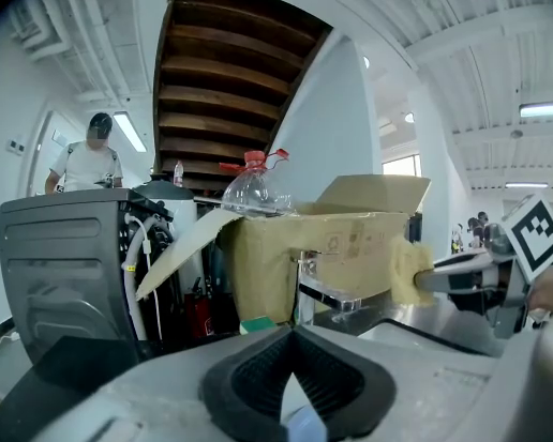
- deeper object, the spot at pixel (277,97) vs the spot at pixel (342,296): spot at pixel (277,97)
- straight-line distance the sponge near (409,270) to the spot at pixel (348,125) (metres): 1.052
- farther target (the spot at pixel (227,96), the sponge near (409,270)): spot at pixel (227,96)
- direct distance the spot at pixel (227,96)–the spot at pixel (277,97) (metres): 0.465
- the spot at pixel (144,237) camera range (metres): 0.362
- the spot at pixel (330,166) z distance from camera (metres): 1.053
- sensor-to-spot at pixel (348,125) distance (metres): 0.919
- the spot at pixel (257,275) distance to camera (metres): 0.307
